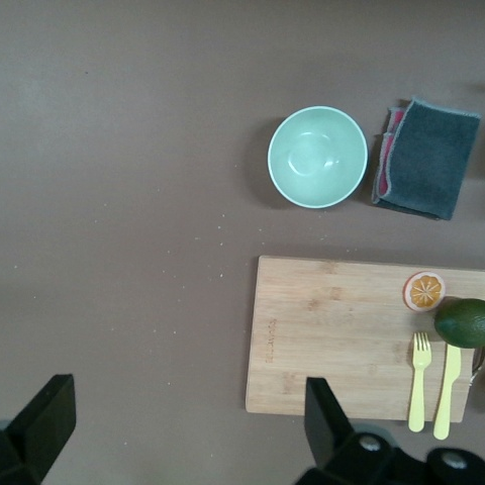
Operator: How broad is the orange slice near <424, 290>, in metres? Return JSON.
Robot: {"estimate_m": 0.058}
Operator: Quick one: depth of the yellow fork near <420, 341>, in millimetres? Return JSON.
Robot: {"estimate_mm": 549}
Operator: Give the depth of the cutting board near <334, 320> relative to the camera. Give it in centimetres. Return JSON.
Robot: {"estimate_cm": 54.9}
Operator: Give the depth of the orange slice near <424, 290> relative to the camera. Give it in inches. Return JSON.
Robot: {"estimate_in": 21.1}
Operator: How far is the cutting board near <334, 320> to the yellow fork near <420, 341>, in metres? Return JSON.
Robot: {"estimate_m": 0.126}
